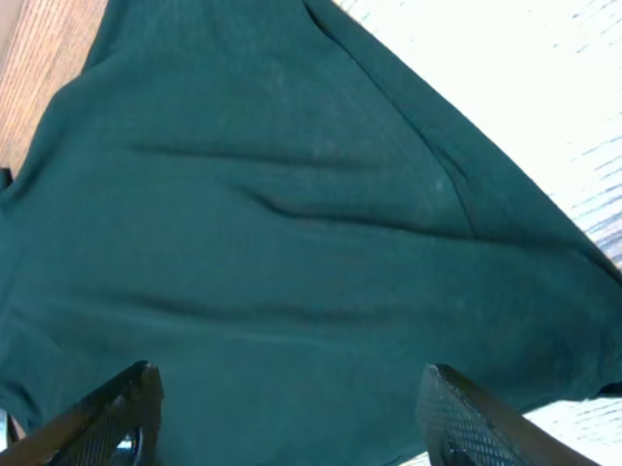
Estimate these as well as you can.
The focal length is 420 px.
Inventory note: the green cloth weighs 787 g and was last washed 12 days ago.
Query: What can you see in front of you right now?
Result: A dark green piece of fabric lies spread out with a few wrinkles over a white surface with dark streaks, with some light wood-toned surface in the top left corner and two black gripper fingers at the bottom edge.
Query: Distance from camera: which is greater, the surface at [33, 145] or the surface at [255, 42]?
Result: the surface at [33, 145]
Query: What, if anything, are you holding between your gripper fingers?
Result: Nothing that I can see.
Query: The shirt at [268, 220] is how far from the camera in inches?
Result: about 11.4 in
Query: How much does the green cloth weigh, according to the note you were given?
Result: 787 g
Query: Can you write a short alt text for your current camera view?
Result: Dark green cloth spread out beneath a robot's black gripper fingers.
